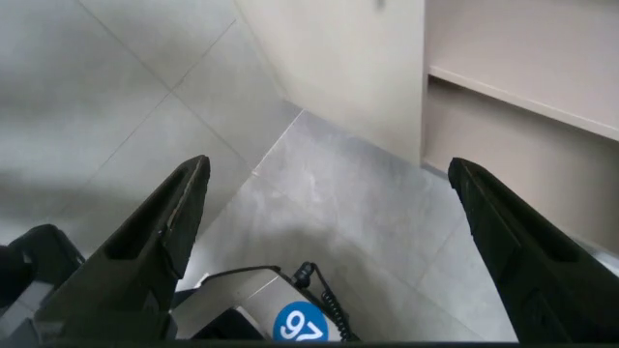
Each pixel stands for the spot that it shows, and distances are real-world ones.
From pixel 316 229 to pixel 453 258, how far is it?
13.59 inches

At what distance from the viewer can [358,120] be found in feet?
2.313

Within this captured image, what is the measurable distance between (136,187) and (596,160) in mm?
953

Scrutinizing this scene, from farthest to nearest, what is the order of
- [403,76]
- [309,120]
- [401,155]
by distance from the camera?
[309,120] > [401,155] > [403,76]

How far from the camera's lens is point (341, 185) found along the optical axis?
2.903 ft

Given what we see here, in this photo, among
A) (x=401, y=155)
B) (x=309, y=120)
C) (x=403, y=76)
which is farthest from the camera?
(x=309, y=120)

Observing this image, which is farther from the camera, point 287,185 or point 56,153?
point 287,185

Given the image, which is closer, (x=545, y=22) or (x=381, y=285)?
(x=545, y=22)

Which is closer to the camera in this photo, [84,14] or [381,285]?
[84,14]

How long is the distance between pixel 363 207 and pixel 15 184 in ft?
2.357

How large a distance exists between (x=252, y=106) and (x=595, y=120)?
0.676 meters

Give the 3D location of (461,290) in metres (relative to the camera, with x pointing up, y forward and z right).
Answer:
(-0.266, 0.701, 0.344)

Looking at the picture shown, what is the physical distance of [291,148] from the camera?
3.213ft

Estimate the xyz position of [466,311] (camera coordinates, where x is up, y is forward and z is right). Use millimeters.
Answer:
(-306, 684, 346)

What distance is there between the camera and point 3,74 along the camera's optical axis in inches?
17.53

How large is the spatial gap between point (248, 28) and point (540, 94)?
1.822 feet

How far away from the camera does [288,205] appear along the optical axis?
91.9 cm

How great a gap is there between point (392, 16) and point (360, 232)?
562 mm

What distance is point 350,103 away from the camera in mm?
663

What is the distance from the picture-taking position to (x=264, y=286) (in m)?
0.584

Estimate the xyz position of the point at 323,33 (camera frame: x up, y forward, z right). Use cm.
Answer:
(22.5, 50.6, 2.4)

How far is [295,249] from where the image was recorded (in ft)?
2.840

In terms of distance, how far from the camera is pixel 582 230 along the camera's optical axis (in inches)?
22.83
